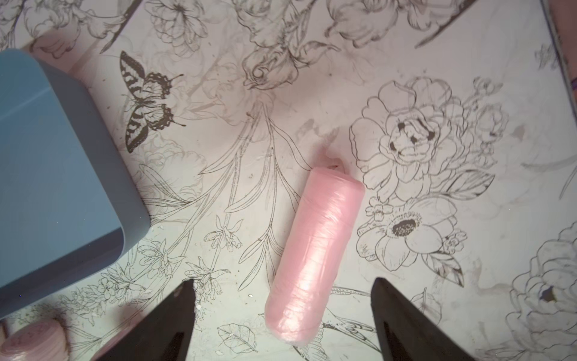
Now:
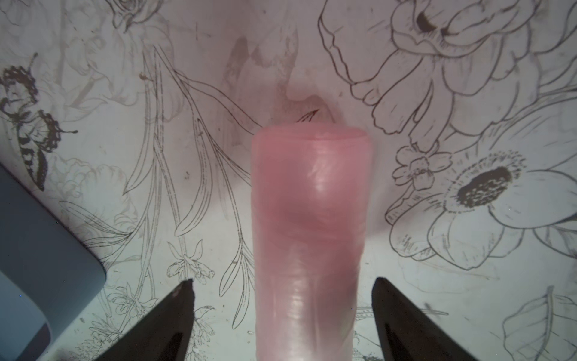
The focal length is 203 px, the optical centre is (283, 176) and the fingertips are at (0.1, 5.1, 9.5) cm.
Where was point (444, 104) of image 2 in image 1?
[394, 182]
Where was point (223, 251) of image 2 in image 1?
[254, 230]
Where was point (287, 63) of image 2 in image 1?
[330, 139]
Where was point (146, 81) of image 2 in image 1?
[249, 117]
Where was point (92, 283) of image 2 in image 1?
[134, 234]
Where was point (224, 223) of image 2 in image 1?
[263, 212]
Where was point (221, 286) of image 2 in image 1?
[243, 255]
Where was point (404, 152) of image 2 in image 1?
[373, 199]
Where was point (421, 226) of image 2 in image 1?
[373, 241]
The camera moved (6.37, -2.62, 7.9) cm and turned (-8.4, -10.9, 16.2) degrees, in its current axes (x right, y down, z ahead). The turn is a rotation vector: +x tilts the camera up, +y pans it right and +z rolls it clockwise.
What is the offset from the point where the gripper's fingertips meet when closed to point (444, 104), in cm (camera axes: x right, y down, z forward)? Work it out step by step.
Same point in image 1: (394, 182)
Lens distortion: small
With the camera's turn undone = (394, 182) rotated by (8.4, 10.9, -16.2) degrees = (445, 109)
Parallax in y = 109 - 104 = 5 px, too small to triangulate
Depth ≈ 9.2 cm
Right of the camera ≈ 7.3 cm
Down from the camera ≈ -3.0 cm
Offset = (right, down, depth) - fingertips = (7.3, -3.0, 9.2) - (0.1, 5.1, 9.5) = (7.2, -8.1, -0.3) cm
Between the fingers? no
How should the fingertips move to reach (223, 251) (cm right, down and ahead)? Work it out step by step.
Same point in image 1: (254, 230)
Lens distortion: small
With the camera's turn undone = (254, 230) rotated by (8.4, 10.9, -16.2) degrees = (304, 200)
Parallax in x = 304 - 223 = 81 px
Pixels from centre = 304 - 283 = 21 px
Depth = (focal length · move right - pixels from centre · move ahead) / parallax = (203 · 6.37 - 21 · 7.9) / 81 = (1293.11 - 165.9) / 81 = 1127.21 / 81 = 13.9 cm
Right of the camera ≈ -4.1 cm
Down from the camera ≈ 4.7 cm
Offset = (right, down, depth) - fingertips = (-4.1, 4.7, 13.9) - (0.1, 5.1, 9.5) = (-4.2, -0.4, 4.4) cm
Between the fingers? no
